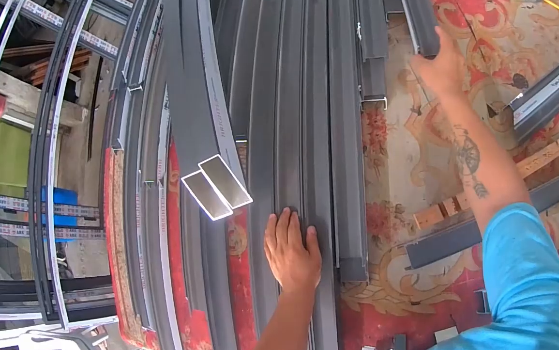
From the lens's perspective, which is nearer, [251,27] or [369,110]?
[369,110]

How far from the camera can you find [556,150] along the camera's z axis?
0.36 m

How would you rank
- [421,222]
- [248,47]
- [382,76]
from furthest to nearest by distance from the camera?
[248,47] → [382,76] → [421,222]

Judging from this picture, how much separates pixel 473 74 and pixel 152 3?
2.850 feet

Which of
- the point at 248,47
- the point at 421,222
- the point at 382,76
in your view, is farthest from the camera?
the point at 248,47

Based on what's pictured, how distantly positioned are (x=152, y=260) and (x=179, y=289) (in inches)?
3.45

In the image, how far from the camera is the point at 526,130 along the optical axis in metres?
0.41

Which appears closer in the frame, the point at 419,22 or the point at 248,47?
the point at 419,22

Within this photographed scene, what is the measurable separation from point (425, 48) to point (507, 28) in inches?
9.08

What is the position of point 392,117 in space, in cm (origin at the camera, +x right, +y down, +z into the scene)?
(20.9, -10.7, 52.1)

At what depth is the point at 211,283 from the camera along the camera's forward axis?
57.0cm

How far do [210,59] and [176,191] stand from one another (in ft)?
0.99

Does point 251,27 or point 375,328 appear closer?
point 375,328

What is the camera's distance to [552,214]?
1.267ft

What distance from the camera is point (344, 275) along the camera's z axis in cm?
52.0

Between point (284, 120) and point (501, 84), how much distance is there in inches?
17.37

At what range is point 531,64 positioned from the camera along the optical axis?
422 mm

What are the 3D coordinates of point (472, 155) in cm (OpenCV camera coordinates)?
(26.3, -2.3, 34.9)

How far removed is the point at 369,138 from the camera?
20.86 inches

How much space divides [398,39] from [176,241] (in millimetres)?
652

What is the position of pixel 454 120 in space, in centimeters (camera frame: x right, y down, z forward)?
(26.2, -8.1, 38.9)

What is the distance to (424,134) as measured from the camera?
497 millimetres

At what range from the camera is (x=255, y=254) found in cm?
54.6
